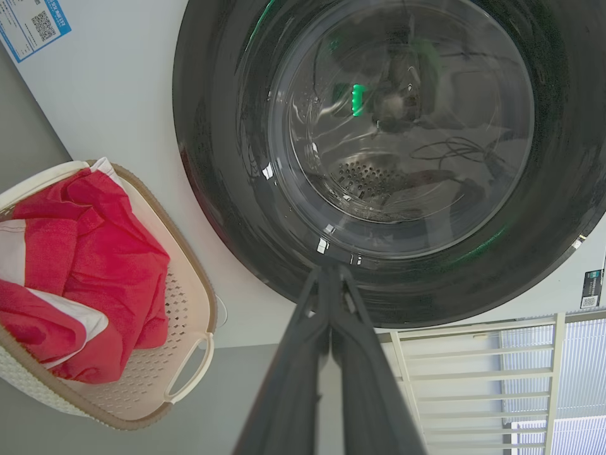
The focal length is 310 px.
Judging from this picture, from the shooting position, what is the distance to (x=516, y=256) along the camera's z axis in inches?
12.53

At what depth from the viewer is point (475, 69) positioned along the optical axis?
0.279 metres

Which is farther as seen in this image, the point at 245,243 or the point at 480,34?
the point at 245,243

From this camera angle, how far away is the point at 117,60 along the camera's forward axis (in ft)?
1.149

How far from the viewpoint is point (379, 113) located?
1.090 ft

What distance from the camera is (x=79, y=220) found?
37.9 cm

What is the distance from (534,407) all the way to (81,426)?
5.388ft

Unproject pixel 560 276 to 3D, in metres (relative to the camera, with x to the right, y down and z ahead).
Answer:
(0.322, 0.062, 0.350)

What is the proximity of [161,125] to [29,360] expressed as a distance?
0.257m

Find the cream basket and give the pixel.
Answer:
[184,380]

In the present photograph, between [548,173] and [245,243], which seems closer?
[548,173]

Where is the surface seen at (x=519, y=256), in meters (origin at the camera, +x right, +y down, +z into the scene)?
(0.240, 0.033, 0.317)

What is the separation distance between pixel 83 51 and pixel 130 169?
0.457ft

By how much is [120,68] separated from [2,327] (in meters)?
0.273

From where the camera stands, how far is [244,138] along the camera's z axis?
33.6 cm

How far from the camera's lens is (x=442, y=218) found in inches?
13.88

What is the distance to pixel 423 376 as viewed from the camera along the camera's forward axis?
140.4cm
